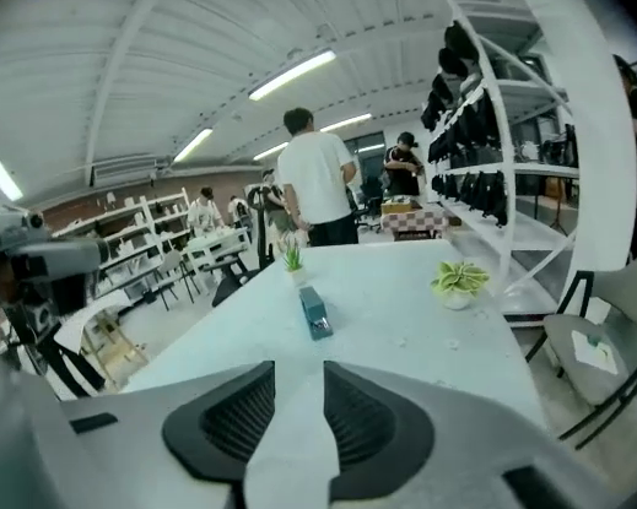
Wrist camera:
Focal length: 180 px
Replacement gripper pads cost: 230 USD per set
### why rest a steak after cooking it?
Resting lets the juices settle back into the meat so fewer run out when you cut it.

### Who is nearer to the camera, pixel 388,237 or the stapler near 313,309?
the stapler near 313,309

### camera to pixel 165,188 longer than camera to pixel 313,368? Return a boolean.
true

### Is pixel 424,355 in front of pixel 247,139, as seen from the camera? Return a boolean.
true

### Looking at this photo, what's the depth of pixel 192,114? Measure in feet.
roughly 7.7 ft

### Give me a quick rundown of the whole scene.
A gripper is pointed at a white table with a few small items on it, in a busy workshop-like room. Several people are standing or working in the background. There are shelving units on both sides and a chair on the right.

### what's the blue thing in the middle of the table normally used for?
Fastening sheets of paper together

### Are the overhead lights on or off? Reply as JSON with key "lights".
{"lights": "on"}

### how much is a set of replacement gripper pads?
A set of replacement gripper pads costs 230 USD.

